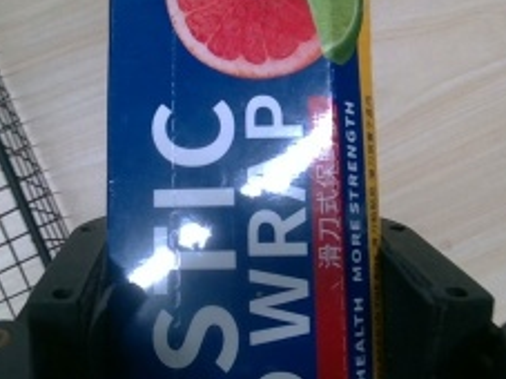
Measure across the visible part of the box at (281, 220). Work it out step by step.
True size ≈ 4.2 cm
Edge pixels: (108, 220), (377, 220)
Apparent size = 377 - 108 = 269 px
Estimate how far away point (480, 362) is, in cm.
6.7
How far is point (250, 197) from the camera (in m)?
0.07
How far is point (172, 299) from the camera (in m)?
0.07
